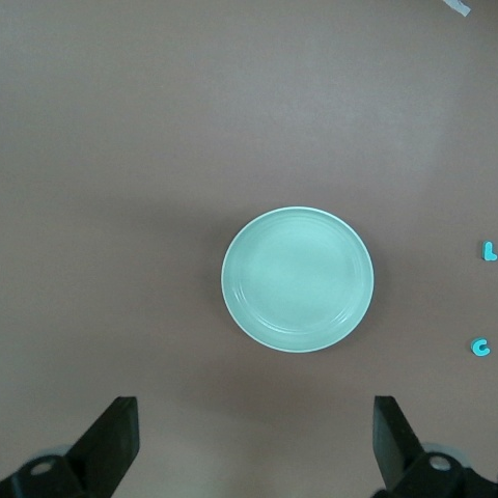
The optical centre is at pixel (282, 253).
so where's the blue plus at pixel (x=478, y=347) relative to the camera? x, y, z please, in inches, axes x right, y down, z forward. [10.8, 5.1, 21.9]
